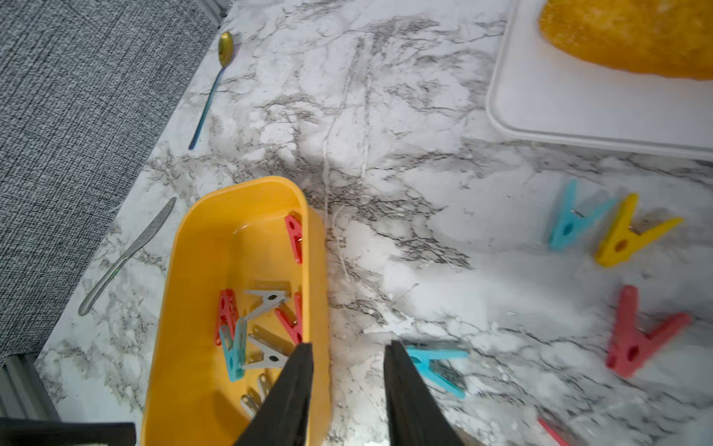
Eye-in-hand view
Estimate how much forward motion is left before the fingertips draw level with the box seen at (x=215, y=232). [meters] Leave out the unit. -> 0.196
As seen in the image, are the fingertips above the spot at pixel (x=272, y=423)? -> yes
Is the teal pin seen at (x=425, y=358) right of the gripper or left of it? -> right
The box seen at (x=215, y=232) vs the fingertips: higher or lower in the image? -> higher
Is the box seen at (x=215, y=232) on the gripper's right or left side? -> left
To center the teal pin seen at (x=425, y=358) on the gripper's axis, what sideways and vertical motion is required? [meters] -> right 0.062; down 0.098
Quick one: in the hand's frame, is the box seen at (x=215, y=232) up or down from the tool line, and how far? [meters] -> down 0.061
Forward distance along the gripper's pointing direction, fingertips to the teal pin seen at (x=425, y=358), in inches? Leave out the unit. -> 2.8
